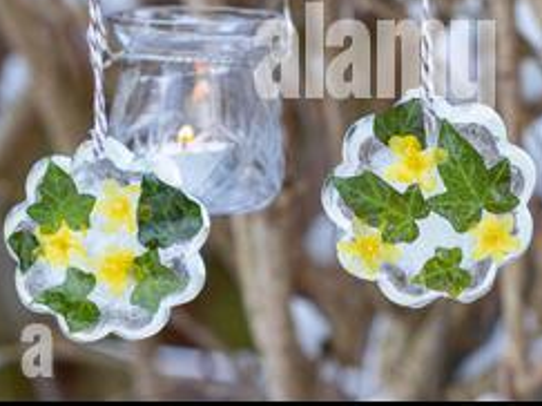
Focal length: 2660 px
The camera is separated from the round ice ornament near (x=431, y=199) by ninety-five centimetres.
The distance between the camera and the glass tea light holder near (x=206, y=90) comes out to one hundred seven centimetres.
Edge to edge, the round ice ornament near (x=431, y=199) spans eight centimetres.
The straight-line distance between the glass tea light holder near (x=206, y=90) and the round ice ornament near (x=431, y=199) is fifteen centimetres.
